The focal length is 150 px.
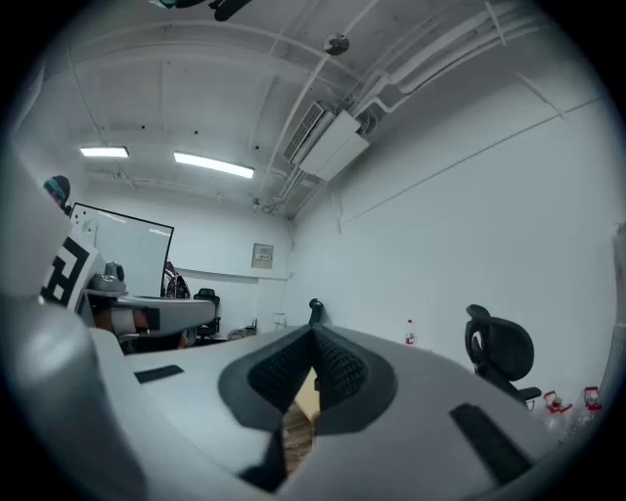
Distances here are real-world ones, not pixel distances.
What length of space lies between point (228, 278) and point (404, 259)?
3.89 meters

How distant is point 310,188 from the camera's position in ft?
11.16

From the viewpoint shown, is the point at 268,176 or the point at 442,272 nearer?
the point at 442,272

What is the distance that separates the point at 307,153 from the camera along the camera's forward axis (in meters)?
2.08

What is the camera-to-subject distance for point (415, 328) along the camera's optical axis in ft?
3.80

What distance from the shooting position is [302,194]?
3.62 metres

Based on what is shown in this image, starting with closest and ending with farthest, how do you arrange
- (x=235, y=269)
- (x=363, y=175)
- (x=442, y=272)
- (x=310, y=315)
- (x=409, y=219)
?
(x=442, y=272) < (x=409, y=219) < (x=363, y=175) < (x=310, y=315) < (x=235, y=269)

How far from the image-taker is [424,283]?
1182 mm

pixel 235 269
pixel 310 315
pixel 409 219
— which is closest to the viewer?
pixel 409 219

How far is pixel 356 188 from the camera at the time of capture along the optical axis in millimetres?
2232

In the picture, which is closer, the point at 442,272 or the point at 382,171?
the point at 442,272

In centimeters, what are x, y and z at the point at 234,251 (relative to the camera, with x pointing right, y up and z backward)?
(-208.6, -4.9, -369.8)

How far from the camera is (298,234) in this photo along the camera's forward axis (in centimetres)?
396.9

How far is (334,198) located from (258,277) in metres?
2.83

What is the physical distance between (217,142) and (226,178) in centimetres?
97.2

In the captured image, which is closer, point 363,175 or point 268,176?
point 363,175

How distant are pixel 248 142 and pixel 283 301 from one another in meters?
3.96

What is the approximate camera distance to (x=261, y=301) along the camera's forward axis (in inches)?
151.03

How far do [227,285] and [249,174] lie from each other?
2.77m

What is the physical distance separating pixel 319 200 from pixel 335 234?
3.676ft

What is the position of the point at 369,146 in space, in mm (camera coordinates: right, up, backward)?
(930, 1699, -2047)

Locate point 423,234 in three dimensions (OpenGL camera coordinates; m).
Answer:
(1.095, 0.156, -1.265)

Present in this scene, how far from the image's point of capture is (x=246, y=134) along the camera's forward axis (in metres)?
2.18
